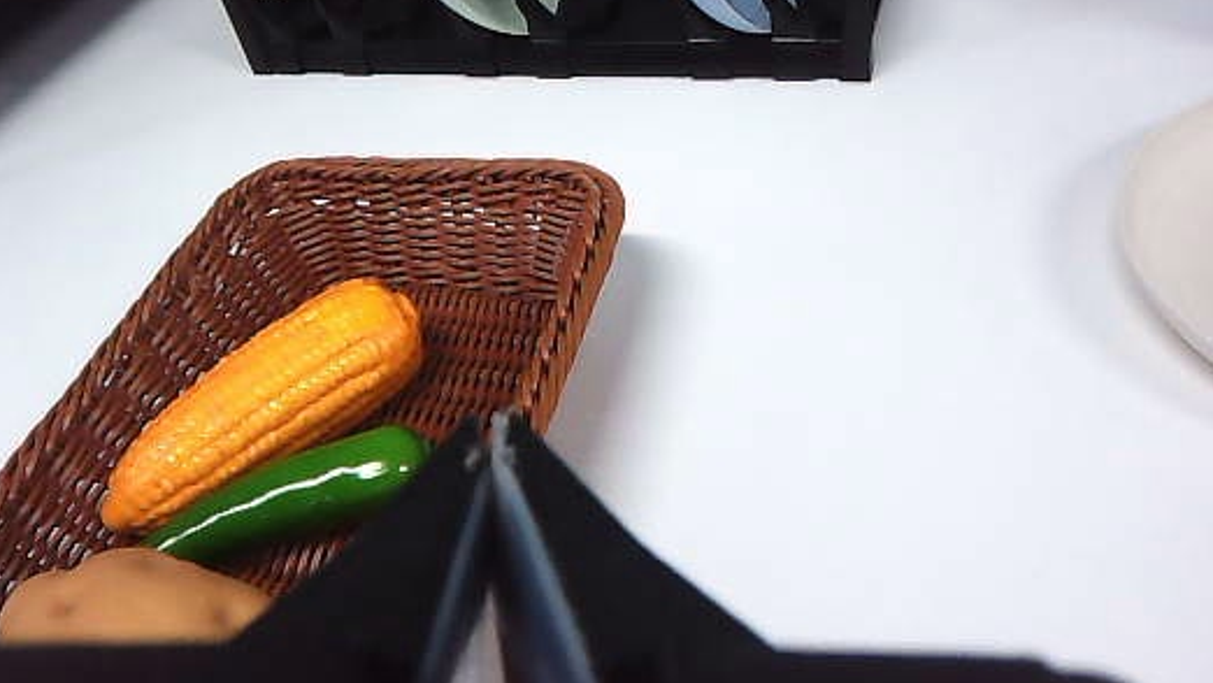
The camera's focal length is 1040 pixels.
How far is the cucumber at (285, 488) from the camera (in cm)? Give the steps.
Real size ≈ 2.7 cm
Edges: (276, 460), (301, 533)
Size in pixels = √((301 - 276)² + (533 - 460)²) = 77 px
Distance from the camera = focal length · real size / size in pixels = 1040 · 2.7 / 77 = 36.5 cm
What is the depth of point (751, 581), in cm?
35.9
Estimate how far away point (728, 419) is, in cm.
41.2
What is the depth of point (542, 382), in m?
0.357
